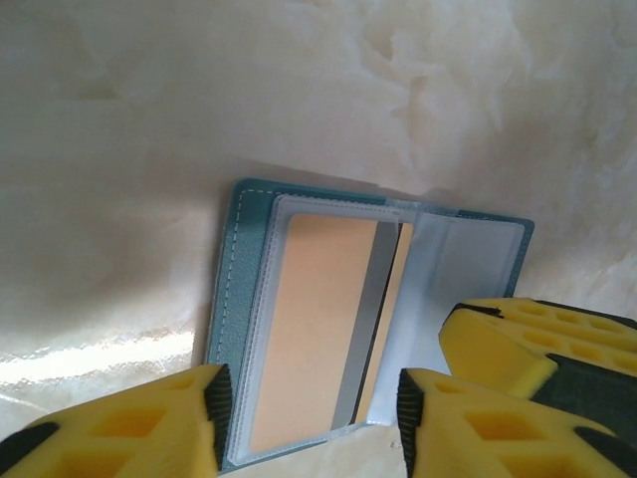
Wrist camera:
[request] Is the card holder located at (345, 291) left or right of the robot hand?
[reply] right
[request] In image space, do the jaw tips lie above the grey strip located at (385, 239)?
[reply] No.
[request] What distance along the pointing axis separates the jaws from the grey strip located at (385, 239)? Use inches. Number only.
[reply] 2.3
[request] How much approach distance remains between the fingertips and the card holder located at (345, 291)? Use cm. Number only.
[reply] 4.7
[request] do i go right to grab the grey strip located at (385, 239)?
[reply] Yes.
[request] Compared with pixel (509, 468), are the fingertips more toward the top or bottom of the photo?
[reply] Top.
